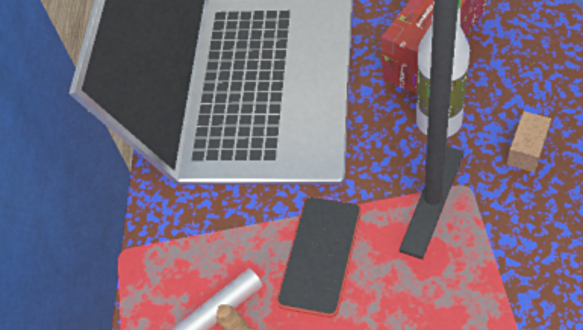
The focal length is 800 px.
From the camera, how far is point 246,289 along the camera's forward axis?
927mm

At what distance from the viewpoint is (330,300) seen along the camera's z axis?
92.3cm

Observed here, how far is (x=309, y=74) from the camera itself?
1108mm

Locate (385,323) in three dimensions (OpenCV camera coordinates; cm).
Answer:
(10.7, 18.0, 90.8)

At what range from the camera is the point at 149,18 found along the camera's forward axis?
1055 mm

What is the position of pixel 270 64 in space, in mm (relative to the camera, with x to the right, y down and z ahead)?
(-29, -140, 1126)

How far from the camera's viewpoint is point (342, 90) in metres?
1.087

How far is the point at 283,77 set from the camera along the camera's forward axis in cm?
111.1

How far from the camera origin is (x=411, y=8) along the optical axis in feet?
3.465

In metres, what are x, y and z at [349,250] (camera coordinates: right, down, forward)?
(0.069, 0.102, 0.955)

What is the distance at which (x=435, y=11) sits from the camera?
0.704 metres

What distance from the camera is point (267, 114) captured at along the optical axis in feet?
3.540
